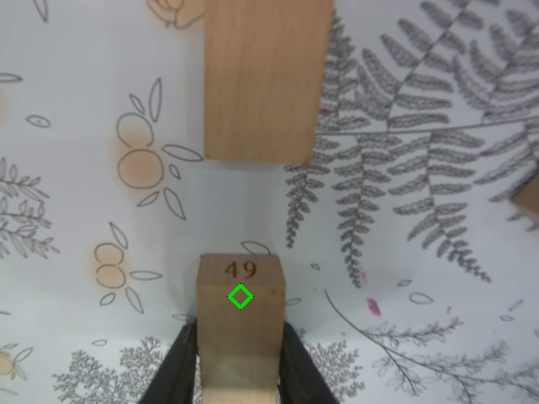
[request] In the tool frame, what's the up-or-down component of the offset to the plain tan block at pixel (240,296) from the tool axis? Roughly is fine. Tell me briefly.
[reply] 3cm up relative to the gripper axis.
